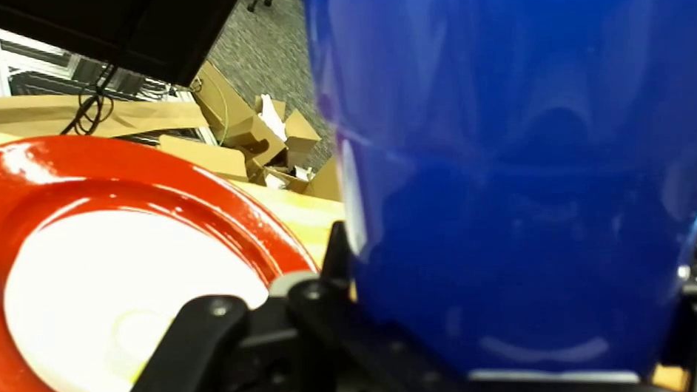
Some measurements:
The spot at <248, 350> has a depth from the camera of 11 centimetres.
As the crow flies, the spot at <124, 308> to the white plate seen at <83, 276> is 3 centimetres.
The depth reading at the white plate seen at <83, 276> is 33 centimetres.
